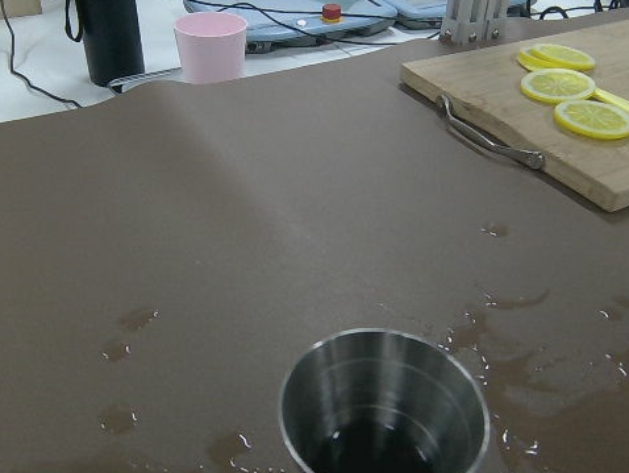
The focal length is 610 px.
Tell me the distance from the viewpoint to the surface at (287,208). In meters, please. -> 0.399 meters or so.
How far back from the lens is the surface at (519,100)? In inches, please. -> The depth is 19.7 inches.
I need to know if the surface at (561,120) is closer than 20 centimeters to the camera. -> no
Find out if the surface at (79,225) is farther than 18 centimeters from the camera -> yes
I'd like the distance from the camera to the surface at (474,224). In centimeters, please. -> Roughly 39.2 centimeters.
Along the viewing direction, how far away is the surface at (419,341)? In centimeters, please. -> Roughly 15.7 centimeters from the viewpoint.
